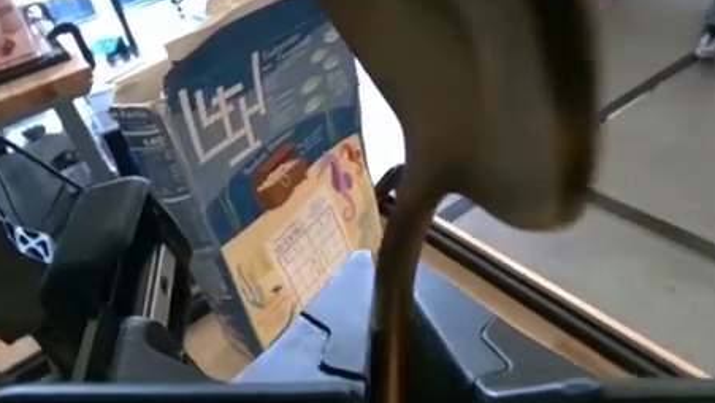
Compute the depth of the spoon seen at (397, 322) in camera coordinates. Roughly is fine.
About 8 cm from the camera.
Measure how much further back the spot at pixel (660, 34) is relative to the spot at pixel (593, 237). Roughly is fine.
It's 98 cm deeper.
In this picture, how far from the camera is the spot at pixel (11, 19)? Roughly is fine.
166 cm or so.
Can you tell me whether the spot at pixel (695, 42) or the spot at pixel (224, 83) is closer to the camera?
Going with the spot at pixel (224, 83).
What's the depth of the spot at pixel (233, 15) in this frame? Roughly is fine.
Its depth is about 34 cm.
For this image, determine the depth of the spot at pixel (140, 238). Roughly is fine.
It's roughly 15 cm from the lens.
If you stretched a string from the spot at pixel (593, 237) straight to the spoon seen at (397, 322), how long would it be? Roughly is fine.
That's roughly 177 cm.
